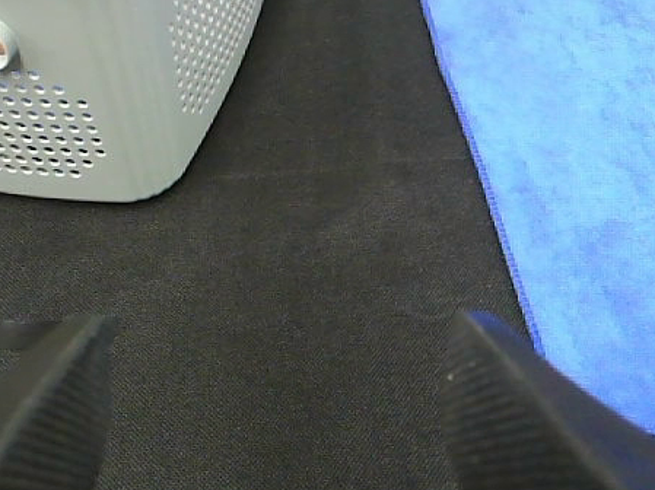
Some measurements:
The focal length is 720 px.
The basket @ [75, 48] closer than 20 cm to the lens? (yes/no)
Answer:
no
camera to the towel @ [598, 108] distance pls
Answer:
51.0 cm.
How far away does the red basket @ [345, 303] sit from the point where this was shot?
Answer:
I can't find the red basket in this picture.
